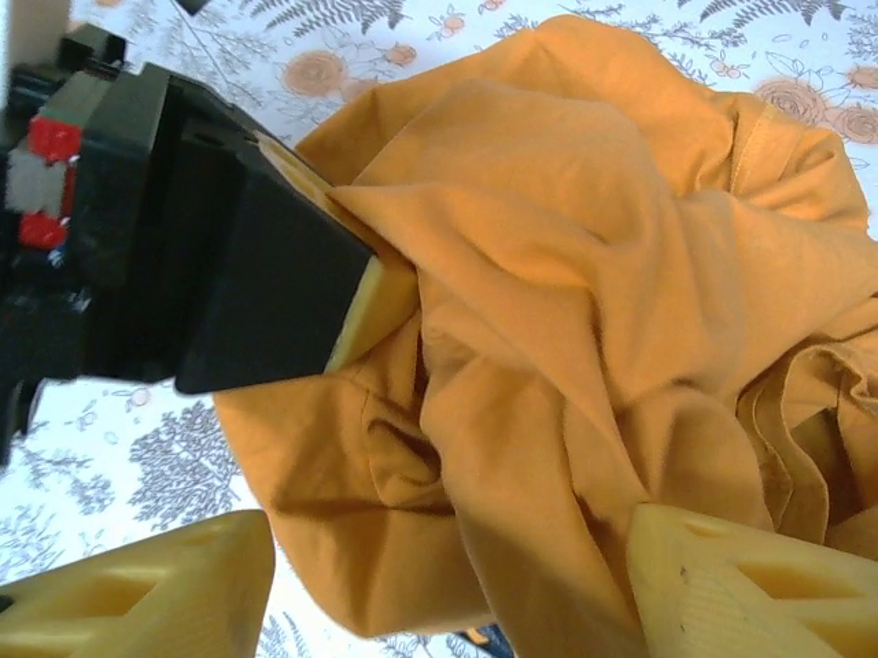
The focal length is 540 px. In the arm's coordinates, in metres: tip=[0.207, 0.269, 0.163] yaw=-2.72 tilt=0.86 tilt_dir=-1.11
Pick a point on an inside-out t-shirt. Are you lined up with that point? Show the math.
Inside-out t-shirt: at (589, 274)
Going straight down, the gripper lands at: (455, 540)
Gap right in the image ≈ 0.033 m
Gap up in the image ≈ 0.056 m
Image right, in the arm's axes = (cos(yaw), sin(yaw)) = (cos(-2.72), sin(-2.72)) = (-0.912, -0.409)
Image up, in the arm's axes = (-sin(yaw), cos(yaw)) = (0.409, -0.912)
Move = gap right × image right + gap up × image up = 0.033 × (-0.912, -0.409) + 0.056 × (0.409, -0.912) = (-0.007, -0.065) m
New position = tip + move = (0.207, 0.269) + (-0.007, -0.065) = (0.200, 0.204) m
Length of the move = √((-0.007)² + (-0.065)²) = 0.065 m
Lined up (within 0.02 m)? 0.065 ≥ 0.02, so no
